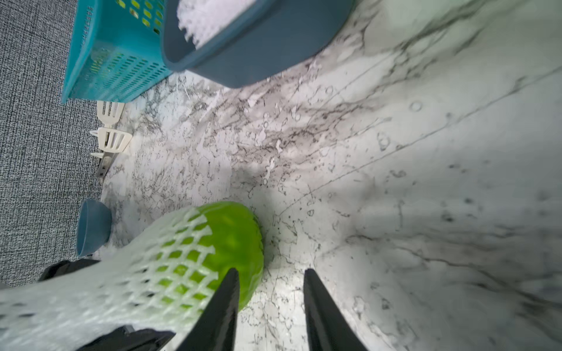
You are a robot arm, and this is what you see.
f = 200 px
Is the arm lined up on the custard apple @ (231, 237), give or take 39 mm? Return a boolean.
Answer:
True
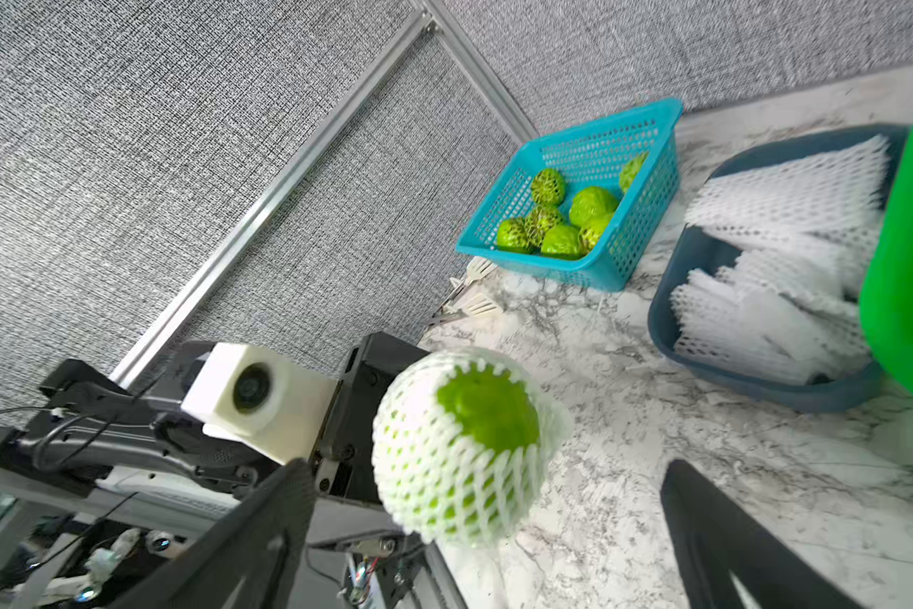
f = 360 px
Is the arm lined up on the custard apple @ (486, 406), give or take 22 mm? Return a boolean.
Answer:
True
